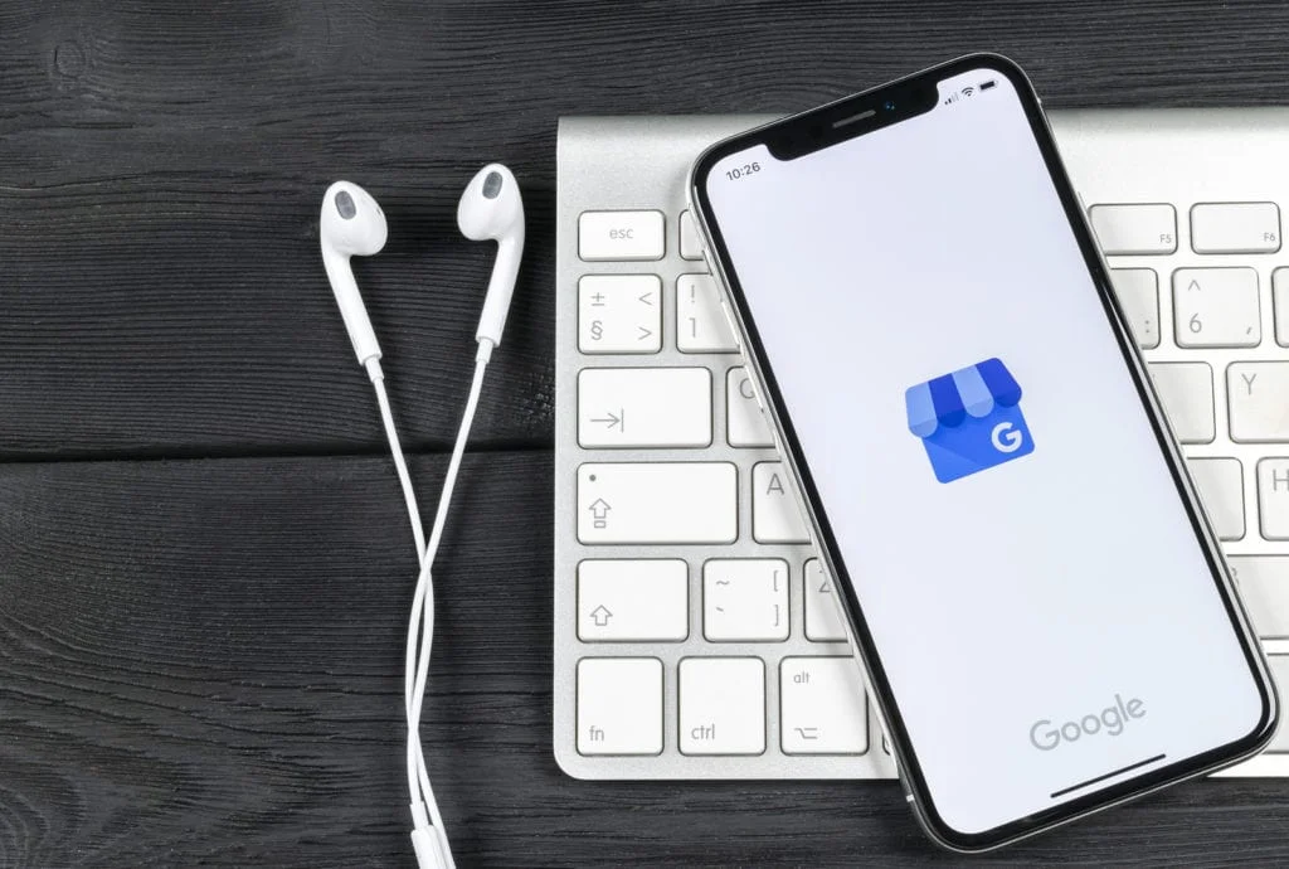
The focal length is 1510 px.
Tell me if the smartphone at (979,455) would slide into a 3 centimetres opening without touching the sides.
No

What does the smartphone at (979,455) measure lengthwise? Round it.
~14 centimetres

